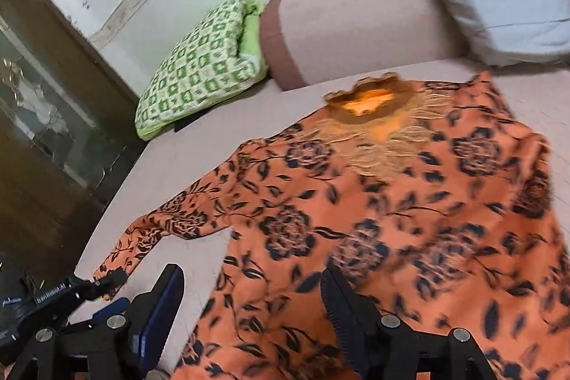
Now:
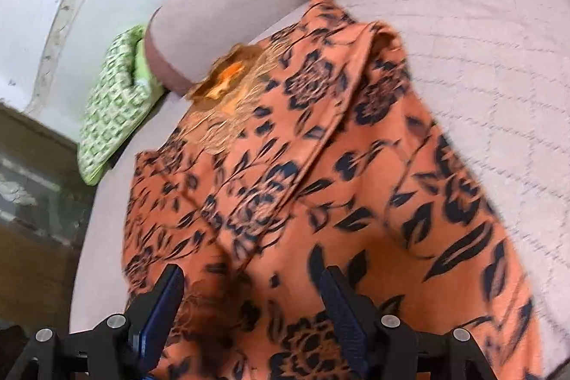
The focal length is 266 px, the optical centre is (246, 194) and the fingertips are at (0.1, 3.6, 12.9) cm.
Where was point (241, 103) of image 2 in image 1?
[396, 136]
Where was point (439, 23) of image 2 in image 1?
out of view
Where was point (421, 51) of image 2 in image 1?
[558, 172]
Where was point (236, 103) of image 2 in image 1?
[389, 133]
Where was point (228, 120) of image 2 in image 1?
[377, 145]
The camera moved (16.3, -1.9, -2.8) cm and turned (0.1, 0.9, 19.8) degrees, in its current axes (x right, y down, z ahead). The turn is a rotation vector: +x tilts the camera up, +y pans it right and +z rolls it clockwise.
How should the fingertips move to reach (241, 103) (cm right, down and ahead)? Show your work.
Match in image 1: (396, 136)
Lens distortion: too large to triangulate
Depth by eye ≈ 33.6 cm
Right of the camera ≈ -0.6 cm
Down from the camera ≈ -12.1 cm
From the fingertips = (right, down, depth) − fingertips = (-0.6, -12.1, 33.6) − (0.1, 3.6, 12.9) = (-0.7, -15.7, 20.7) cm
Between the fingers? no
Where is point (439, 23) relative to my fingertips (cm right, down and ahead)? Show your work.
Match in image 1: out of view, so can't triangulate
Depth by eye ≈ 15.3 cm
Right of the camera ≈ 17.5 cm
Down from the camera ≈ -15.5 cm
From the fingertips = (right, down, depth) − fingertips = (17.5, -15.5, 15.3) − (0.1, 3.6, 12.9) = (17.4, -19.1, 2.4) cm
Between the fingers? no
